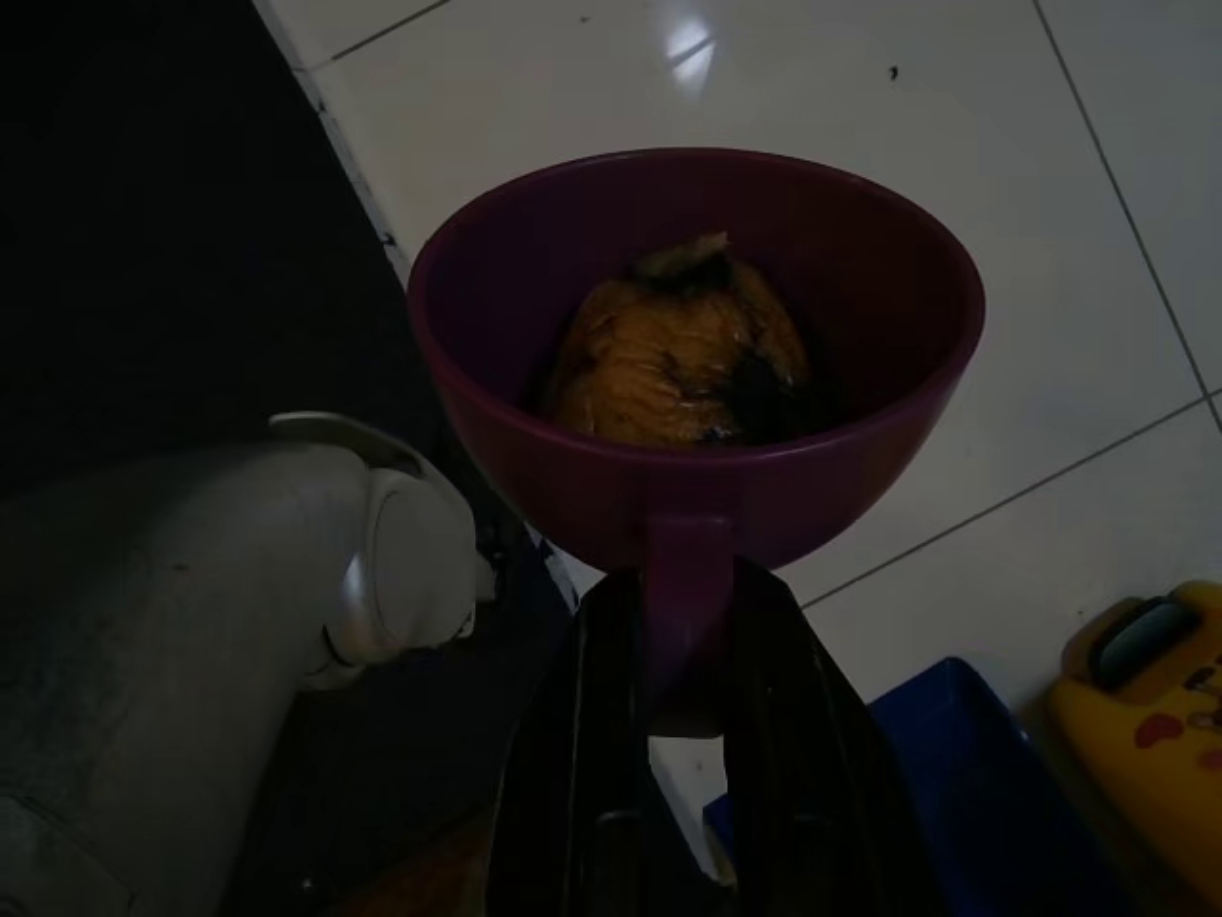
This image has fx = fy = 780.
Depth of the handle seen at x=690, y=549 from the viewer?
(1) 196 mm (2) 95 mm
2
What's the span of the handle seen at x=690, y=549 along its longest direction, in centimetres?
2.6 cm.
